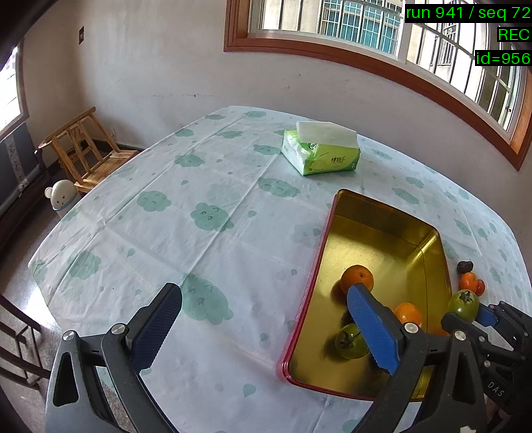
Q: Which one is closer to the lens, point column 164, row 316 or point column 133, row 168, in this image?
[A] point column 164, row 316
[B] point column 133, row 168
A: A
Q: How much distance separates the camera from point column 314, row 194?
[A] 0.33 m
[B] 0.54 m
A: A
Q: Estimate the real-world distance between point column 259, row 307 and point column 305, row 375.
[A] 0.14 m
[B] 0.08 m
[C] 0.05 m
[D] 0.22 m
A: B
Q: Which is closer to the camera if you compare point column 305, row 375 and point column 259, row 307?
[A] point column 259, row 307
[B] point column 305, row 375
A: B
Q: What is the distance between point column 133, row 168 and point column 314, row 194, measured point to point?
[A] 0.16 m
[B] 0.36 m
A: B
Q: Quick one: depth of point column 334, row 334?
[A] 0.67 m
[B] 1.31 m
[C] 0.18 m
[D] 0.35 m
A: C
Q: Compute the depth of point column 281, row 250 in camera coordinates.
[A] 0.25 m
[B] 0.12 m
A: A
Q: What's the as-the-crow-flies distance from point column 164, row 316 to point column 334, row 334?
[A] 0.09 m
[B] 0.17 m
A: B
